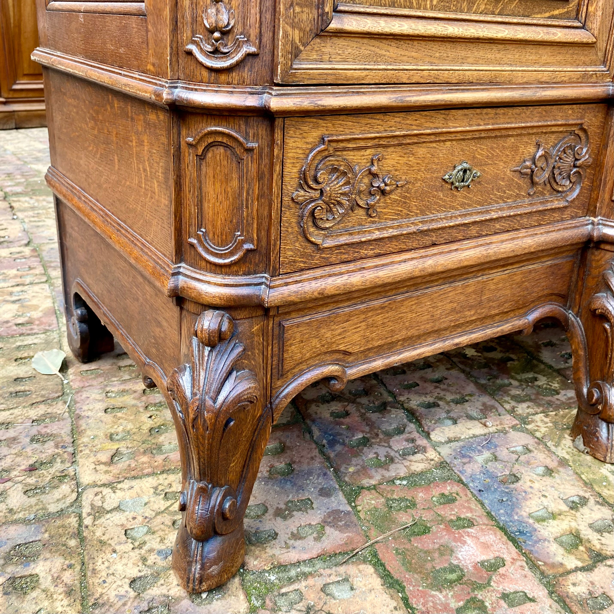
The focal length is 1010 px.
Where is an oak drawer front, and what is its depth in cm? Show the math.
Pixel: (430, 178)
Edges: (282, 202), (597, 151)
Span in the image = √((597 − 282)² + (202 − 151)²) = 319 px
Actual span ≈ 41.7 cm
Depth = focal length × actual span / span in the image = 1010 × 41.7 / 319 = 132.0 cm
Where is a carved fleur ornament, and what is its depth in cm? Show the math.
Pixel: (337, 192)
Edges: (301, 208), (390, 175)
Span in the image = √((390 − 301)² + (208 − 175)²) = 95 px
Actual span ≈ 11.7 cm
Depth = focal length × actual span / span in the image = 1010 × 11.7 / 95 = 124.4 cm
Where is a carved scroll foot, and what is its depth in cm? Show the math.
Pixel: (215, 452)
Edges: (210, 587), (220, 312)
Span in the image = √((220 − 210)² + (587 − 312)²) = 275 px
Actual span ≈ 35.0 cm
Depth = focal length × actual span / span in the image = 1010 × 35.0 / 275 = 128.5 cm
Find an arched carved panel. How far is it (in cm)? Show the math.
Pixel: (222, 194)
Edges: (220, 127), (223, 263)
Span in the image = √((223 − 220)² + (263 − 127)²) = 136 px
Actual span ≈ 15.9 cm
Depth = focal length × actual span / span in the image = 1010 × 15.9 / 136 = 118.1 cm
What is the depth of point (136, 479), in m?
1.52
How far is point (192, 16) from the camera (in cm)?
112.1
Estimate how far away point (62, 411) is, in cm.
170.8
